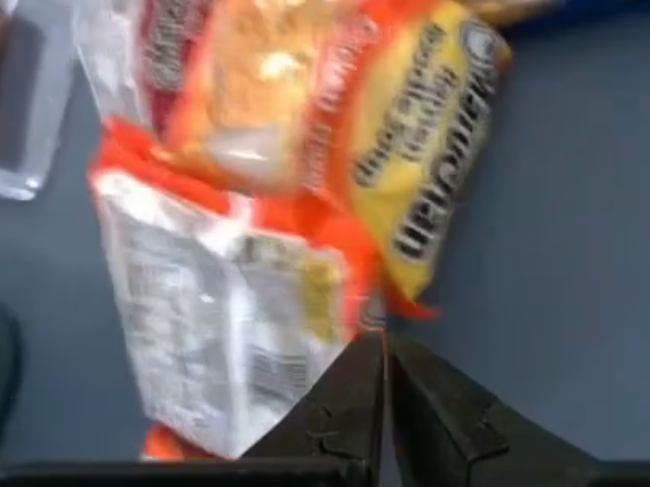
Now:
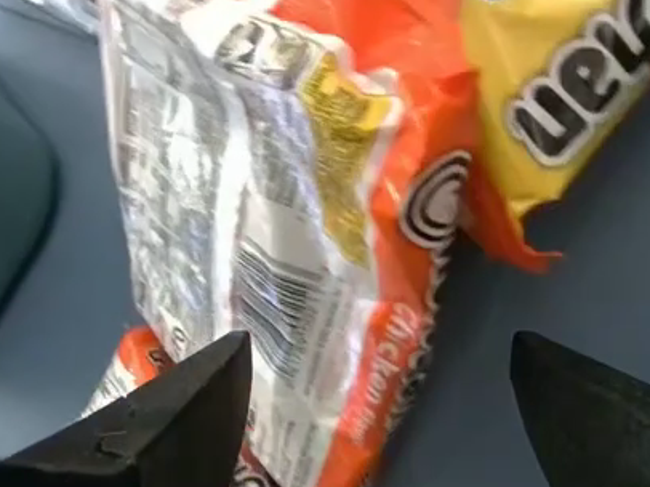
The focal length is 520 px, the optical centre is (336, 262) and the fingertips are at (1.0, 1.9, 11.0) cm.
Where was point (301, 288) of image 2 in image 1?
[300, 367]
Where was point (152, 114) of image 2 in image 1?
[158, 281]
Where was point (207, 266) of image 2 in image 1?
[224, 371]
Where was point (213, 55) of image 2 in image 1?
[224, 254]
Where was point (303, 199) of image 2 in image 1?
[295, 319]
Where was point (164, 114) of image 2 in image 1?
[168, 280]
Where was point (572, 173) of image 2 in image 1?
[432, 266]
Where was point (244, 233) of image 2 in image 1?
[253, 344]
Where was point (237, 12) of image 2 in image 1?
[233, 229]
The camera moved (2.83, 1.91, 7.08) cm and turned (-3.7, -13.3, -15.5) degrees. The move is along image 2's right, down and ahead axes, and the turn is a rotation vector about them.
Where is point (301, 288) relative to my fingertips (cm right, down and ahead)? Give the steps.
Same point in image 1: (300, 367)
Lens distortion: small
With the camera's turn undone = (300, 367) rotated by (3.7, 13.3, 15.5) degrees = (397, 336)
Disparity in x = 397 - 301 = 96 px
Pixels from centre = 397 - 336 = 61 px
Depth = (focal length × move right - pixels from centre × move ahead) / disparity = (520 × 2.83 - 61 × 7.08) / 96 = (1471.6 - 431.88) / 96 = 1039.72 / 96 = 10.8 cm
Right of the camera = (x - centre x) × depth / focal length = (301 - 336) × 10.8 / 520 = -0.7 cm
Down from the camera = (y - centre y) × depth / focal length = (288 - 262) × 10.8 / 520 = 0.5 cm
From the fingertips = (right, down, depth) - fingertips = (-0.7, 0.5, 10.8) - (1.0, 1.9, 11.0) = (-1.7, -1.4, -0.2) cm
Between the fingers? maybe
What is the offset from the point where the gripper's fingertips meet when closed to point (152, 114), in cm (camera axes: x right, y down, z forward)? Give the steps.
Same point in image 1: (158, 281)
Lens distortion: small
With the camera's turn undone = (158, 281) rotated by (3.7, 13.3, 15.5) degrees = (289, 217)
Disparity in x = 289 - 152 = 137 px
Pixels from centre = 289 - 336 = -47 px
Depth = (focal length × move right - pixels from centre × move ahead) / disparity = (520 × 2.83 - (-47) × 7.08) / 137 = (1471.6 - (-332.76)) / 137 = 1804.36 / 137 = 13.2 cm
Right of the camera = (x - centre x) × depth / focal length = (152 - 336) × 13.2 / 520 = -4.7 cm
Down from the camera = (y - centre y) × depth / focal length = (114 - 262) × 13.2 / 520 = -3.8 cm
From the fingertips = (right, down, depth) - fingertips = (-4.7, -3.8, 13.2) - (1.0, 1.9, 11.0) = (-5.7, -5.7, 2.2) cm
Between the fingers? no
